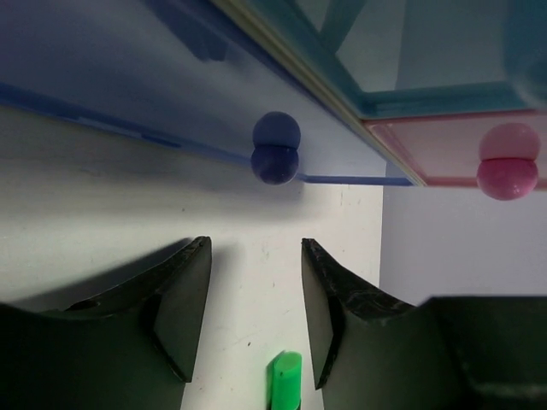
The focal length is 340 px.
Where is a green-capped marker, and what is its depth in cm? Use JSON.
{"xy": [285, 375], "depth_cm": 21.6}
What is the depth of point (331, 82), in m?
0.07
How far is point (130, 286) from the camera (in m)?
0.09
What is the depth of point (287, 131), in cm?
10.8
